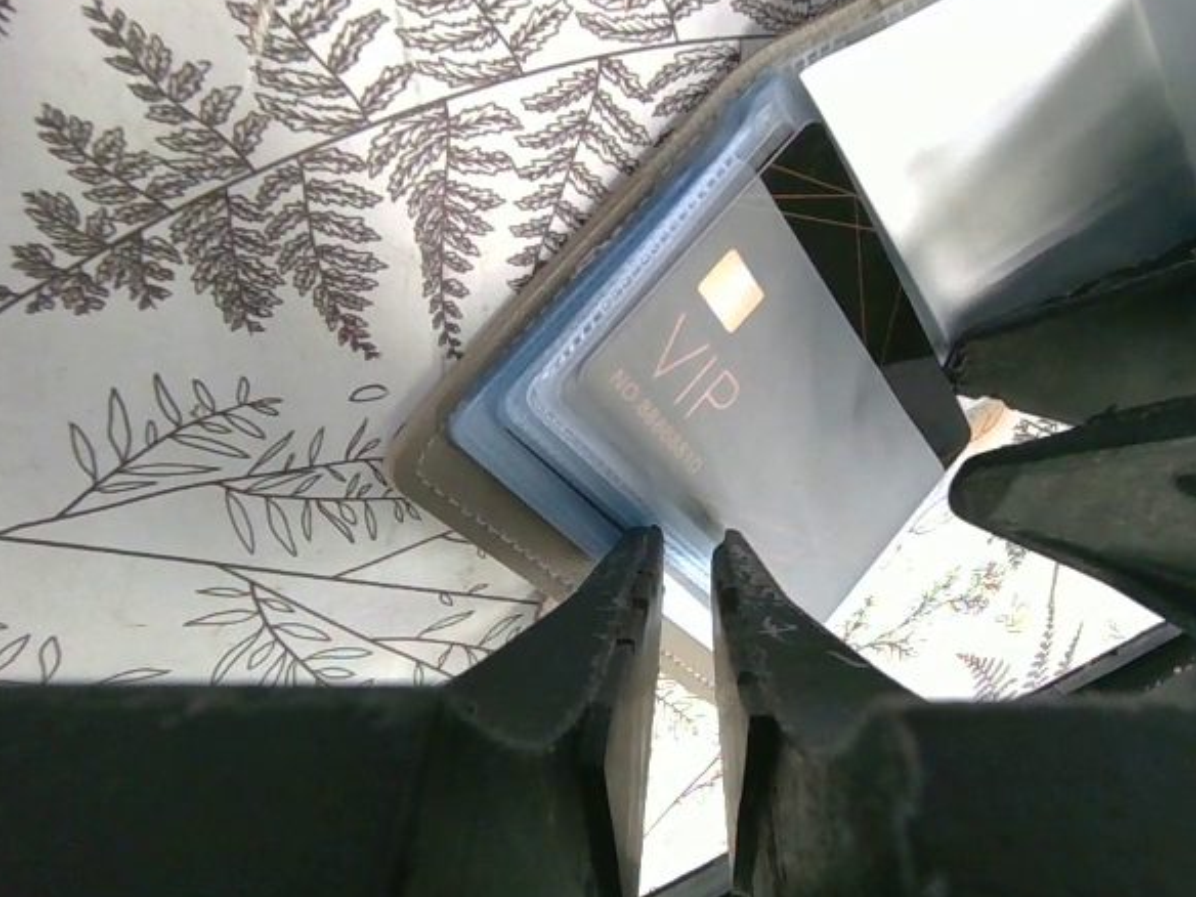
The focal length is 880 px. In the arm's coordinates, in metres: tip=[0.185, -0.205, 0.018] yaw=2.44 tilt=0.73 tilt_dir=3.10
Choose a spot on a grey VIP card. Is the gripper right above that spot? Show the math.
Grey VIP card: at (736, 396)
Going straight down, the gripper lands at: (681, 546)
Error right in the picture: about 0.010 m
Error up in the picture: about 0.025 m
Picture right, in the arm's axes = (cos(yaw), sin(yaw)) = (cos(2.44), sin(2.44)) = (-0.764, 0.645)
Picture up, in the arm's axes = (-sin(yaw), cos(yaw)) = (-0.645, -0.764)
Move = error right * picture right + error up * picture up = 0.010 * (-0.764, 0.645) + 0.025 * (-0.645, -0.764) = (-0.024, -0.013) m
Target = tip + move = (0.185, -0.205) + (-0.024, -0.013) = (0.161, -0.218) m
Length of the move = sqrt((-0.024)^2 + (-0.013)^2) = 0.027 m
Lined up (within 0.02 m)? 0.027 >= 0.02, so no
